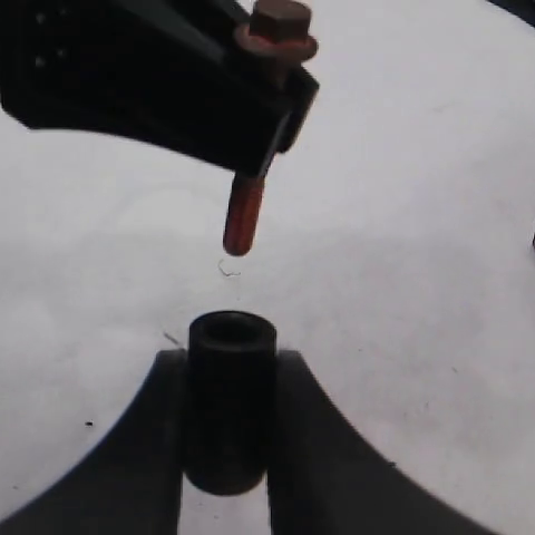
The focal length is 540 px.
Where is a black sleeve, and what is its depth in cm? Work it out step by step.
Pixel: (231, 414)
Edge pixels: (225, 495), (232, 312)
Size in pixels = sqrt((232 - 225)^2 + (495 - 312)^2) = 183 px
True size ≈ 3.4 cm
Depth = focal length * true size / size in pixels = 540 * 3.4 / 183 = 10.0 cm
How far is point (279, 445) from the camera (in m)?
0.086
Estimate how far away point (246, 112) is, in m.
0.125
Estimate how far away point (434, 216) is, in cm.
34.8
